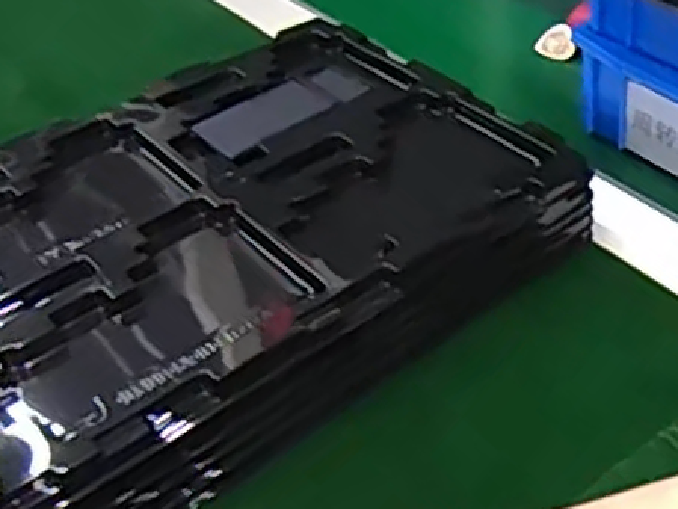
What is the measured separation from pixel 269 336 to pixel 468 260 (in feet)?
0.297

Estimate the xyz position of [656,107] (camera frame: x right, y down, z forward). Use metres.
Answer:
(0.163, -0.075, 0.480)

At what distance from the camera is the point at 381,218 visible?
0.457 metres

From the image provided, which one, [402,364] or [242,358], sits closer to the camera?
[242,358]

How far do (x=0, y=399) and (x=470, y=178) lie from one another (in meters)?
0.239

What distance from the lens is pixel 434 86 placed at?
0.502 m

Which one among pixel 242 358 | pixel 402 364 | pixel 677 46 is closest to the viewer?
pixel 242 358

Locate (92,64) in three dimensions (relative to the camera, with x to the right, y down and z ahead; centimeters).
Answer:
(-18.2, -14.4, 75.8)

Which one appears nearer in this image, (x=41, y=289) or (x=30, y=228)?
(x=41, y=289)

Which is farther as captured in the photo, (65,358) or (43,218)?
(43,218)

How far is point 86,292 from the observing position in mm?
405

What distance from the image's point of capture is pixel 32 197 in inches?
18.59

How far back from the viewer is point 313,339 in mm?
372

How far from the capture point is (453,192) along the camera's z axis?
48.4cm

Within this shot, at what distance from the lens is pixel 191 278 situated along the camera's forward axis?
0.417m

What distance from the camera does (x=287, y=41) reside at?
558 millimetres

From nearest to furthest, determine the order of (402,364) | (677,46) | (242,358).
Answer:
1. (242,358)
2. (402,364)
3. (677,46)

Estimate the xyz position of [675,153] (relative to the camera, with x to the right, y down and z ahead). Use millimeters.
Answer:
(175, -52, 484)

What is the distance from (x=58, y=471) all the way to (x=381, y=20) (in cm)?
117.7

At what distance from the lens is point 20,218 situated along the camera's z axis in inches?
18.44

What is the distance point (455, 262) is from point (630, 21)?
17.2 cm

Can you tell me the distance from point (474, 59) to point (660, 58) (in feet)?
2.734

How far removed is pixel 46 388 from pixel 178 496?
6.6 centimetres
